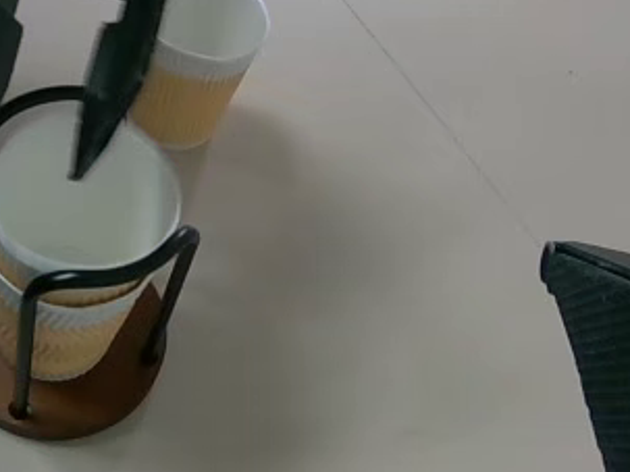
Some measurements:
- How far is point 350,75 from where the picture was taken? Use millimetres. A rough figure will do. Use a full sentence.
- From the viewpoint of this photo, point 350,75 is 533 millimeters away.
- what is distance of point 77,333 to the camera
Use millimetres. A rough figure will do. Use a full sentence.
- The distance between the camera and point 77,333 comes out to 300 millimeters.
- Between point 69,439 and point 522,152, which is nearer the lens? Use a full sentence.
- Between point 69,439 and point 522,152, the nearer to the camera turns out to be point 69,439.
